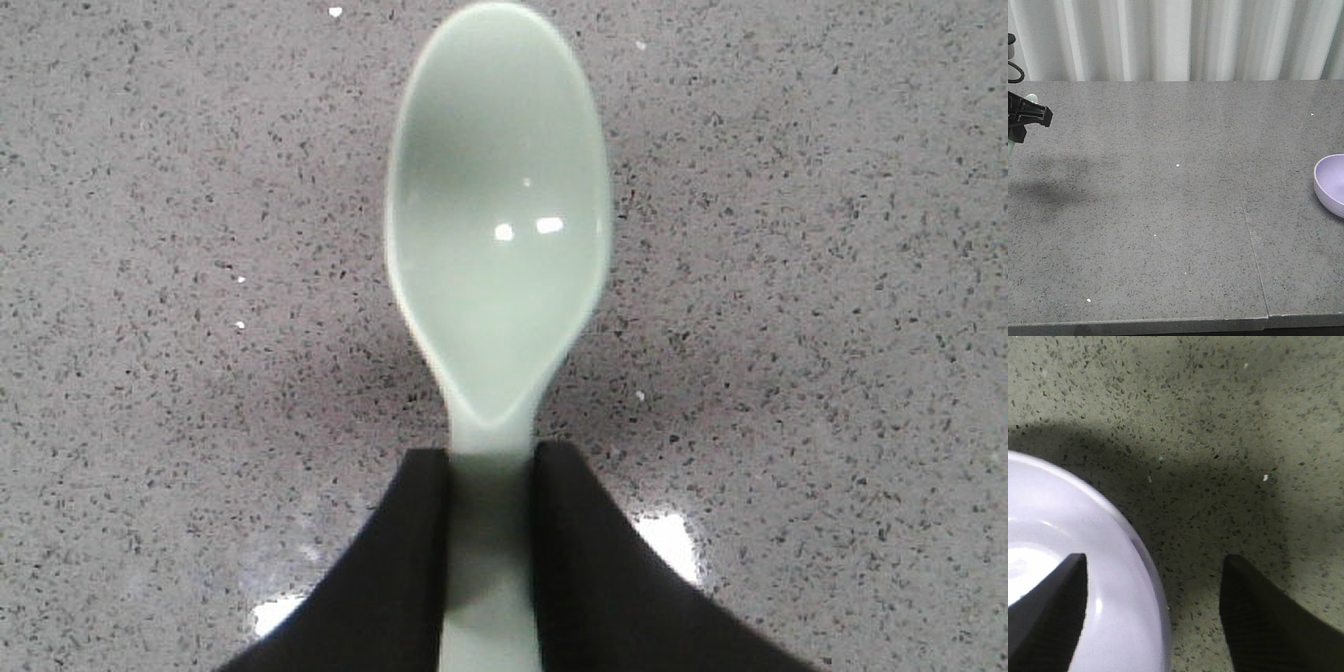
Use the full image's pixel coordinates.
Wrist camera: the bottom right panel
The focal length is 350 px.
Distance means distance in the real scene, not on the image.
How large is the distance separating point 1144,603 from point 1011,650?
71 mm

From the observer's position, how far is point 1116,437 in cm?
17.3

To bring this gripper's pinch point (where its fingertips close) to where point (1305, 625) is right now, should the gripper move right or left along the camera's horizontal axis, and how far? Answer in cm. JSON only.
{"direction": "right", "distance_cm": 3.5}

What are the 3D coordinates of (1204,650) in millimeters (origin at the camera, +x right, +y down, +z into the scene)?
(15, 75, 184)

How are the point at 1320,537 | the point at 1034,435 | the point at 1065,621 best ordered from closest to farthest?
the point at 1065,621 < the point at 1034,435 < the point at 1320,537

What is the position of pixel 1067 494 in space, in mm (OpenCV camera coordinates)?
(-42, -4, 132)

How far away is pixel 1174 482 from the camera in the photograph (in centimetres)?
17.8

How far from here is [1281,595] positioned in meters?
0.09

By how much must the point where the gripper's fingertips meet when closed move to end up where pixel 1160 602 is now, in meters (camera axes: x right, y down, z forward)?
(0.001, 0.008, 0.001)

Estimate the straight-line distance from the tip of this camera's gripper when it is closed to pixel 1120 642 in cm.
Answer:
4.8

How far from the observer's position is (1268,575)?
186 millimetres

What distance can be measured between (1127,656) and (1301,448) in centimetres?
13.1

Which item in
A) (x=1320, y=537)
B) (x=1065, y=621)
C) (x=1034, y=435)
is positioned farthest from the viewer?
(x=1320, y=537)

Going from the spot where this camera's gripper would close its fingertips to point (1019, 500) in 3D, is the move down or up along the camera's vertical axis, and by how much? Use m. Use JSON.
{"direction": "up", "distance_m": 0.028}

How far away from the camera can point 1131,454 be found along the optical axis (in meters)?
0.17

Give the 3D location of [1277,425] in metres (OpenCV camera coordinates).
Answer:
(0.052, -0.041, 0.183)

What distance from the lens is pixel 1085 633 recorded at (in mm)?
162

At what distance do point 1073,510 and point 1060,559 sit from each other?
0.03 metres

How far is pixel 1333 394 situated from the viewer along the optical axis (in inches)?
7.34

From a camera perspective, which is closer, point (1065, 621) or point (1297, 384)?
point (1065, 621)

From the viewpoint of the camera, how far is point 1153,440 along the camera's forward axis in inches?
6.94

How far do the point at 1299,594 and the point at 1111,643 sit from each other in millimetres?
99

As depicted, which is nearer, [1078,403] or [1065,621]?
[1065,621]

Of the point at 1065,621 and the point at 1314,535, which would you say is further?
the point at 1314,535

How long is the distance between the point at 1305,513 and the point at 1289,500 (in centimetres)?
1.1

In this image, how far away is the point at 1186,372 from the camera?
0.18m

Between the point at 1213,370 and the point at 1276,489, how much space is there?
6.9cm
